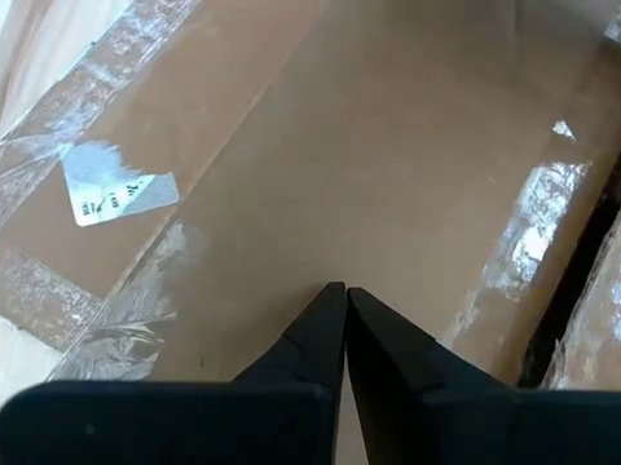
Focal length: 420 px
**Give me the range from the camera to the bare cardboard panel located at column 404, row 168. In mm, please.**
Roughly 132 millimetres from the viewpoint.

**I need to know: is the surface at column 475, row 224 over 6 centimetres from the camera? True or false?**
True.

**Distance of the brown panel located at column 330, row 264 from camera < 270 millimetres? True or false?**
True.

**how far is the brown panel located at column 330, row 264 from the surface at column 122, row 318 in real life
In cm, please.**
6.2 centimetres

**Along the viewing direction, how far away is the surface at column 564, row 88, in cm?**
Looks like 14.4 centimetres.

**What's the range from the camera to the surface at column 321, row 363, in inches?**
It's about 2.6 inches away.

